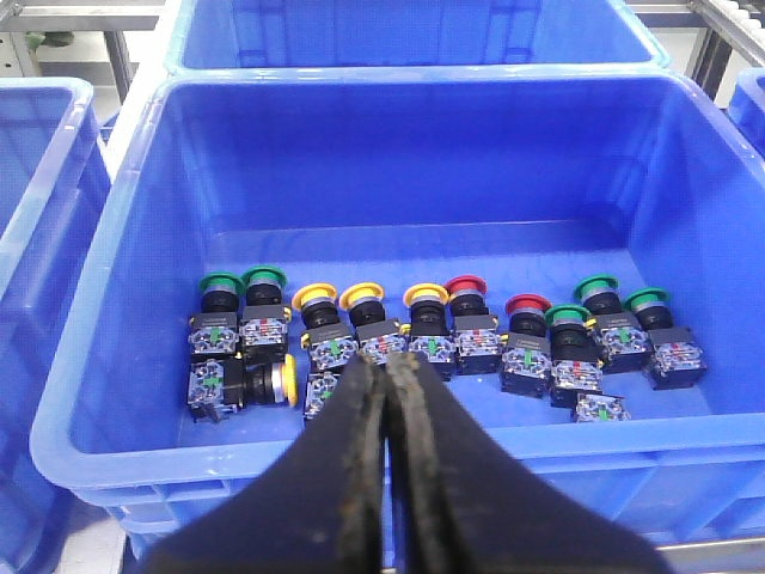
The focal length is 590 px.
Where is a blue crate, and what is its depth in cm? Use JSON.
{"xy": [221, 35], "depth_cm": 63.8}
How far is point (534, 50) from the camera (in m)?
0.76
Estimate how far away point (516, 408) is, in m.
0.45
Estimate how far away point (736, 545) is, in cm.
37.2
